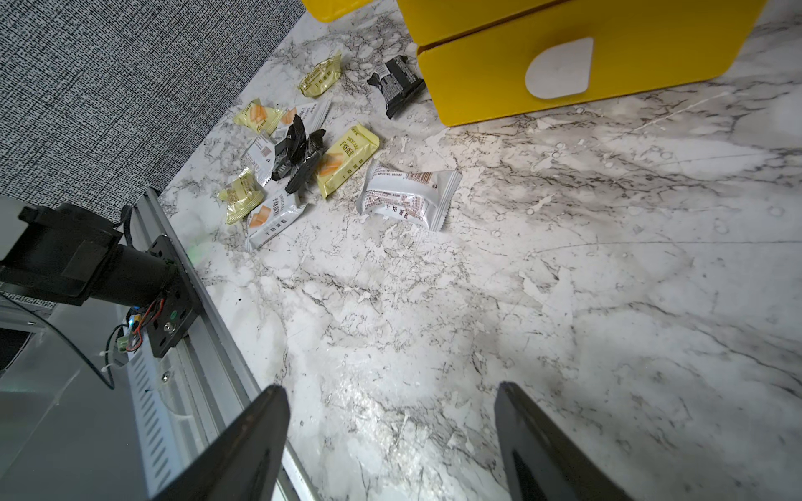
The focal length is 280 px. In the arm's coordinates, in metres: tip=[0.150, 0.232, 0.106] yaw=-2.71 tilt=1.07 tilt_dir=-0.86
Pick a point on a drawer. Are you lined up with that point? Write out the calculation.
Drawer: at (661, 44)
Going straight down, the gripper lands at: (462, 412)
Gap right in the picture ≈ 0.154 m
Gap up in the picture ≈ 0.179 m
Picture right, in the arm's axes = (cos(yaw), sin(yaw)) = (cos(-2.71), sin(-2.71)) = (-0.908, -0.418)
Picture up, in the arm's axes = (-sin(yaw), cos(yaw)) = (0.418, -0.908)
Move = gap right * picture right + gap up * picture up = 0.154 * (-0.908, -0.418) + 0.179 * (0.418, -0.908) = (-0.065, -0.227) m
New position = tip + move = (0.150, 0.232) + (-0.065, -0.227) = (0.085, 0.005) m
Distance to move = sqrt((-0.065)^2 + (-0.227)^2) = 0.236 m
Lined up (within 0.02 m)? 0.236 >= 0.02, so no
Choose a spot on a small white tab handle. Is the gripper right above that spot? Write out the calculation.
Small white tab handle: at (558, 72)
Going straight down, the gripper lands at: (462, 412)
Gap right in the picture ≈ 0.101 m
Gap up in the picture ≈ 0.185 m
Picture right, in the arm's axes = (cos(yaw), sin(yaw)) = (cos(-2.71), sin(-2.71)) = (-0.908, -0.418)
Picture up, in the arm's axes = (-sin(yaw), cos(yaw)) = (0.418, -0.908)
Move = gap right * picture right + gap up * picture up = 0.101 * (-0.908, -0.418) + 0.185 * (0.418, -0.908) = (-0.014, -0.210) m
New position = tip + move = (0.150, 0.232) + (-0.014, -0.210) = (0.136, 0.022) m
Distance to move = sqrt((-0.014)^2 + (-0.210)^2) = 0.210 m
Lined up (within 0.02 m)? 0.210 >= 0.02, so no
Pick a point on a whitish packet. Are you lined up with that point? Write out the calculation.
Whitish packet: at (402, 195)
Going straight down, the gripper lands at: (462, 412)
Gap right in the picture ≈ -0.027 m
Gap up in the picture ≈ 0.149 m
Picture right, in the arm's axes = (cos(yaw), sin(yaw)) = (cos(-2.71), sin(-2.71)) = (-0.908, -0.418)
Picture up, in the arm's axes = (-sin(yaw), cos(yaw)) = (0.418, -0.908)
Move = gap right * picture right + gap up * picture up = -0.027 * (-0.908, -0.418) + 0.149 * (0.418, -0.908) = (0.087, -0.124) m
New position = tip + move = (0.150, 0.232) + (0.087, -0.124) = (0.237, 0.108) m
Distance to move = sqrt(0.087^2 + (-0.124)^2) = 0.151 m
Lined up (within 0.02 m)? 0.151 >= 0.02, so no
